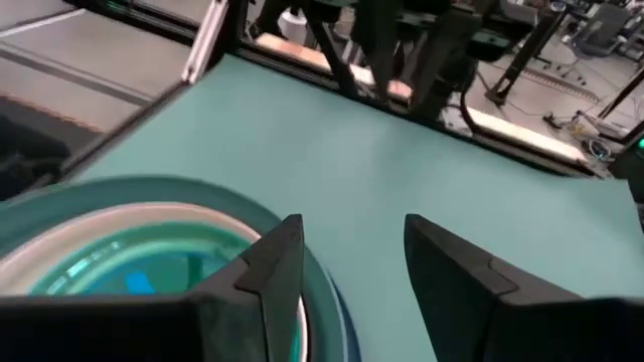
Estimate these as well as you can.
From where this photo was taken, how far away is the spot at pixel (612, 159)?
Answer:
Approximately 280.4 cm.
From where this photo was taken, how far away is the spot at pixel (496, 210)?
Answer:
Approximately 43.0 cm.
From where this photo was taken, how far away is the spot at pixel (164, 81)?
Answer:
Approximately 44.2 cm.
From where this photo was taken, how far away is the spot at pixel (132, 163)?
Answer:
Approximately 31.6 cm.
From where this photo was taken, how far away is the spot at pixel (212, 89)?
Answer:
Approximately 44.6 cm.
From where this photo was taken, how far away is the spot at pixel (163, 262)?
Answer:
Approximately 22.4 cm.
